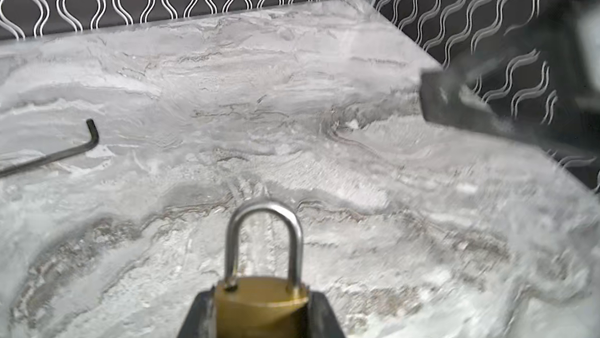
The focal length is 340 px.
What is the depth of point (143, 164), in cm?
40.5
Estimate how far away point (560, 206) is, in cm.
49.1
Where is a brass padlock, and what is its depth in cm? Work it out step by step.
Location: (261, 304)
Opposite edges: (214, 294), (309, 294)
Span in pixels = 309 - 214 = 95 px
Real span ≈ 2.5 cm
Depth = focal length * real span / span in pixels = 340 * 2.5 / 95 = 8.9 cm
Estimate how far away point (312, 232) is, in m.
0.391
